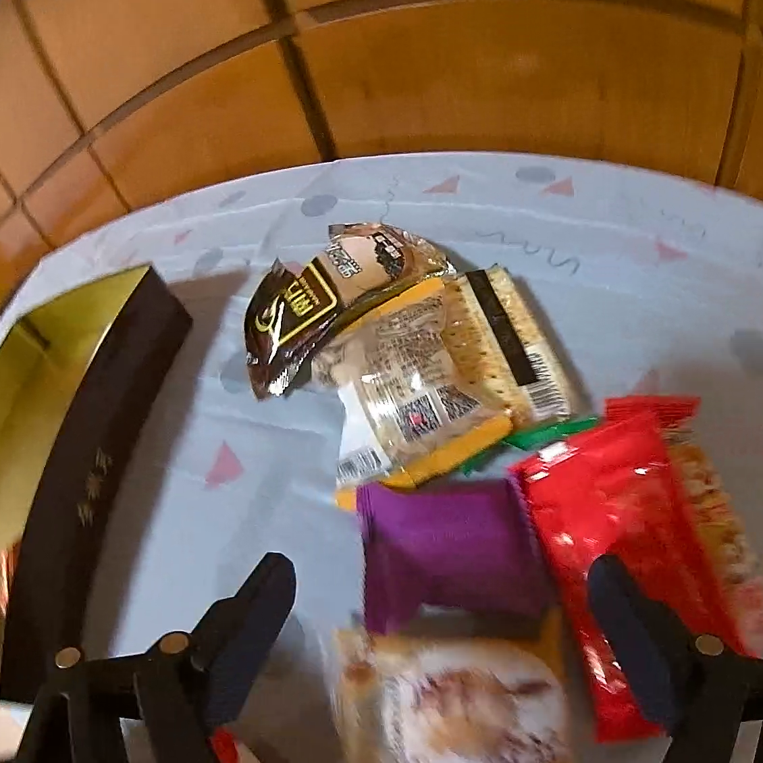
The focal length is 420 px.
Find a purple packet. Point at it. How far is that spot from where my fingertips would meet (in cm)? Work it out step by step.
Where the fingertips would meet: at (444, 556), depth ≈ 12.9 cm
Purple packet: at (450, 545), depth ≈ 12.6 cm
Forward = object depth - fingertip depth = 12.6 - 12.9 = -0.3 cm
Right of the fingertips ≈ 0.2 cm
Down from the fingertips ≈ -0.5 cm
Total distance = √(forward² + right² + down²) = √((-0.3)² + 0.2² + (-0.5)²) = 0.6 cm
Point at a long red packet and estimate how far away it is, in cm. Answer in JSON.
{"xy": [612, 531], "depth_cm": 13.1}
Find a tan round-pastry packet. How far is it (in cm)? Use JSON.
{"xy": [450, 714], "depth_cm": 10.5}
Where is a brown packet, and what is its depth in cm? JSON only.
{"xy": [295, 315], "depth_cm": 18.7}
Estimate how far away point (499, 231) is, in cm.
23.4
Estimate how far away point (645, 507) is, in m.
0.127
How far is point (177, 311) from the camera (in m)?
0.221
